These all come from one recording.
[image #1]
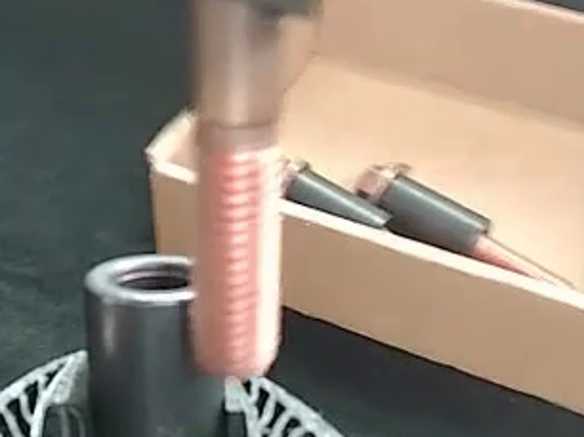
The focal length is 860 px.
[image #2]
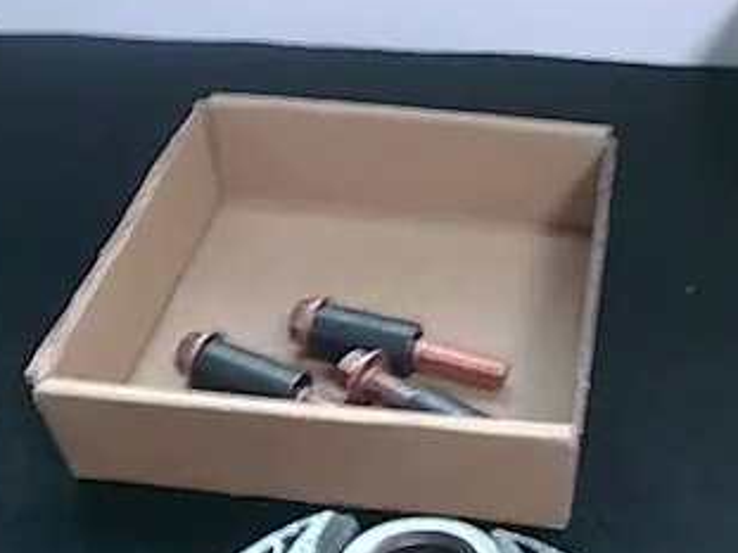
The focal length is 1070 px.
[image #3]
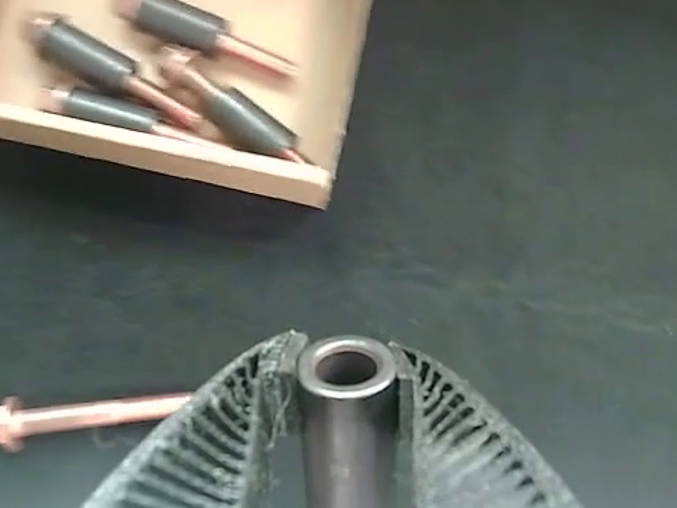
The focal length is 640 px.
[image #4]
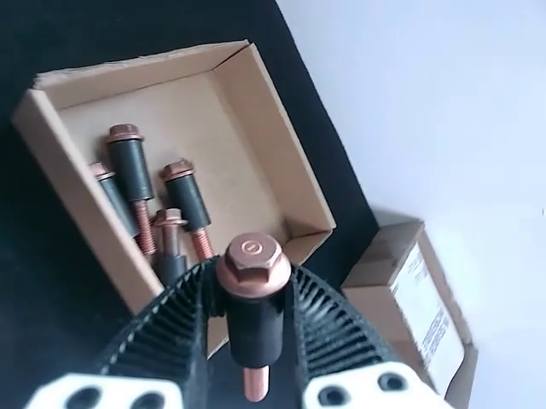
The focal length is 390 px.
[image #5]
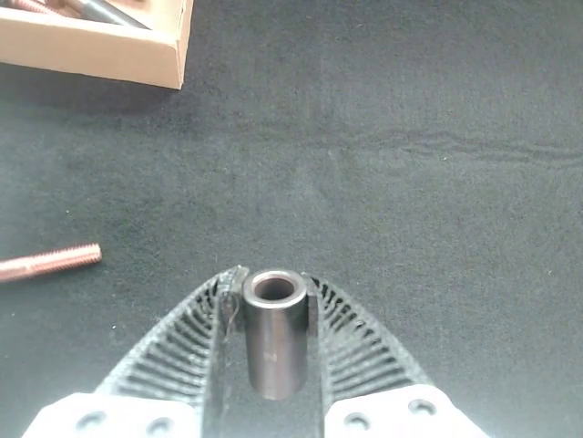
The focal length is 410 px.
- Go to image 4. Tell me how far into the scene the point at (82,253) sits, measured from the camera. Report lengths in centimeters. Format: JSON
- {"result_cm": 22.2}
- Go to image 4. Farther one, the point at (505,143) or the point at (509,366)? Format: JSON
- {"result": "point at (509,366)"}
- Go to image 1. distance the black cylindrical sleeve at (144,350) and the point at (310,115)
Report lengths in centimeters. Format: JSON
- {"result_cm": 25.2}
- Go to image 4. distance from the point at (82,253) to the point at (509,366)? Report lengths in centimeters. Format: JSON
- {"result_cm": 56.8}
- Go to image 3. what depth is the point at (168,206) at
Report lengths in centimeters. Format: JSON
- {"result_cm": 28.3}
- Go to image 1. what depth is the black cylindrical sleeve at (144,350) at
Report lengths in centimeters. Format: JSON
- {"result_cm": 11.4}
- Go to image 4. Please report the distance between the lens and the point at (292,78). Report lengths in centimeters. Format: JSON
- {"result_cm": 41.5}
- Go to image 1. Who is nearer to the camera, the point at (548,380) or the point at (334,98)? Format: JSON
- {"result": "point at (548,380)"}
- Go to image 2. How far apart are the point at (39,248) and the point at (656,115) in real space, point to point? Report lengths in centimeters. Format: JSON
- {"result_cm": 27.1}
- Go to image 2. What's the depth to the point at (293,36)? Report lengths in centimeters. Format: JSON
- {"result_cm": 53.3}
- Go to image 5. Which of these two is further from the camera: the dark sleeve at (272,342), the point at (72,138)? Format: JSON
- {"result": "point at (72,138)"}
